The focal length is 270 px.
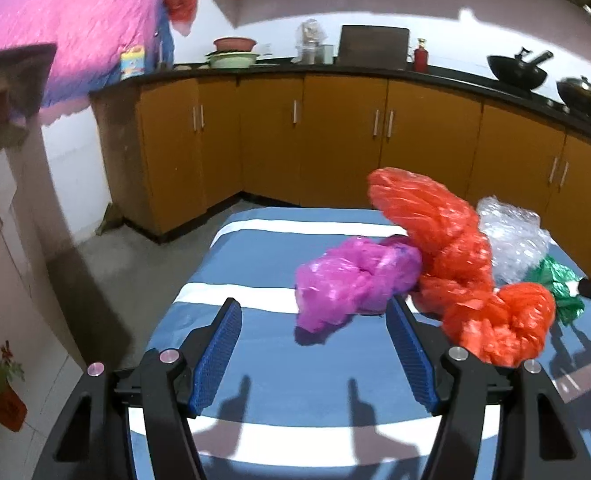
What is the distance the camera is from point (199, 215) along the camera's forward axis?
1343mm

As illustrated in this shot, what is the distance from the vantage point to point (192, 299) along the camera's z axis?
0.797 ft

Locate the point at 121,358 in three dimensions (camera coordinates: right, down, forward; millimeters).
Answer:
(-578, 392, 702)

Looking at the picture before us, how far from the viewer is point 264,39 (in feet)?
5.153

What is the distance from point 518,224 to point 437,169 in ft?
2.412

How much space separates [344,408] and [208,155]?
4.258 feet

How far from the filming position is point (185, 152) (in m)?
1.131

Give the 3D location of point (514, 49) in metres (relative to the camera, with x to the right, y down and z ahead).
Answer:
(1.173, -1.039, 0.832)

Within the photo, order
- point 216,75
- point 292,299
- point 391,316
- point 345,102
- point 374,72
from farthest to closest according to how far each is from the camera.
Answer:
point 216,75
point 345,102
point 374,72
point 292,299
point 391,316

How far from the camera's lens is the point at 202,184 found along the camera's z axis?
4.222ft

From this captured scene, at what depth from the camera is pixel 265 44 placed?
5.226 ft

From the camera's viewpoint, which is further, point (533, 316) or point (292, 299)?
point (292, 299)

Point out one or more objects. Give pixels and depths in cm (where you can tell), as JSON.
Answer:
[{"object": "purple bag", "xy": [355, 280], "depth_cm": 21.2}, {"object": "blue-and-white striped table", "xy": [272, 253], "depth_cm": 30.7}, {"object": "green bag", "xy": [559, 283]}]

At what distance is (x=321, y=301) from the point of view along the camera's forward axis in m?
0.176

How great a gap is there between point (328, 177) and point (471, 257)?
3.557ft

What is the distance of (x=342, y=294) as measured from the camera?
18.7 centimetres

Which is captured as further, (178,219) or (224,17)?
(224,17)

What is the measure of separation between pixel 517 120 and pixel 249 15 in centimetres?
192.6
